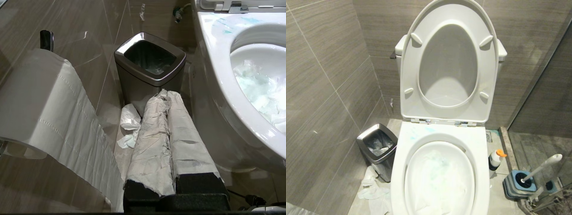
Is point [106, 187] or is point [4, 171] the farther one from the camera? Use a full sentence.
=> Looking at point [106, 187] and point [4, 171], the one further back is point [106, 187].
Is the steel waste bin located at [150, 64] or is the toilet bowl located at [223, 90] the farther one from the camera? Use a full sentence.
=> Looking at the steel waste bin located at [150, 64] and the toilet bowl located at [223, 90], the one further back is the steel waste bin.
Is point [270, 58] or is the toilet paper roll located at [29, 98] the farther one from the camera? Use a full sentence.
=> Looking at point [270, 58] and the toilet paper roll located at [29, 98], the one further back is point [270, 58].
